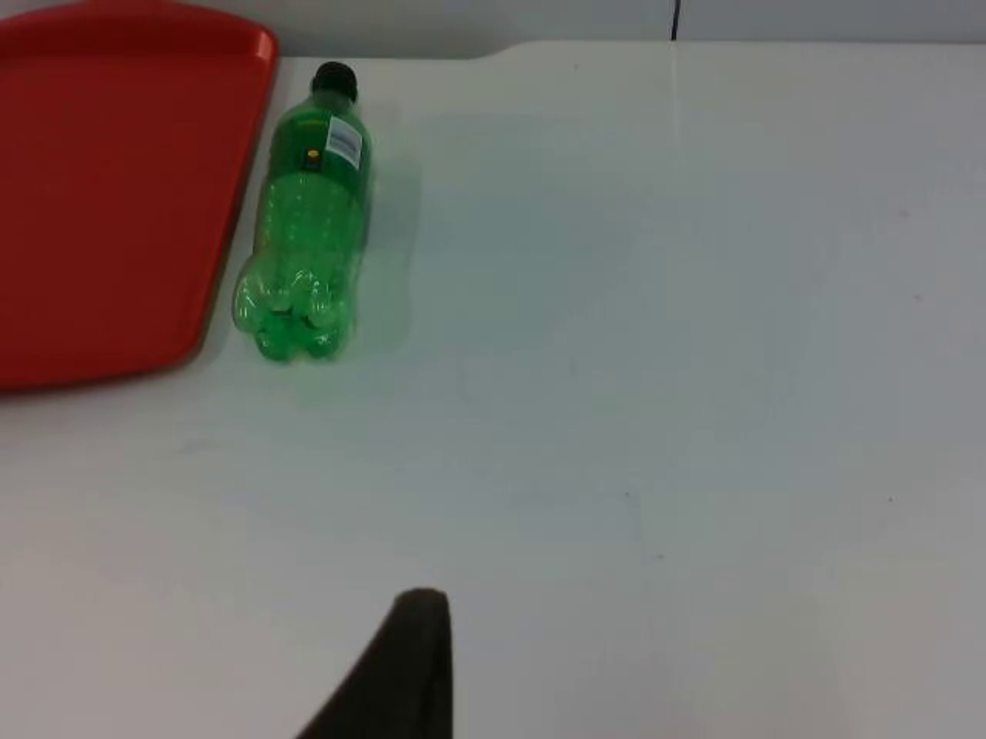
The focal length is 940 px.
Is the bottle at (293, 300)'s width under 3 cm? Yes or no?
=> no
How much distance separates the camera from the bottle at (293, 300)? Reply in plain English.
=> From the lens, the bottle at (293, 300) is about 48.7 cm away.
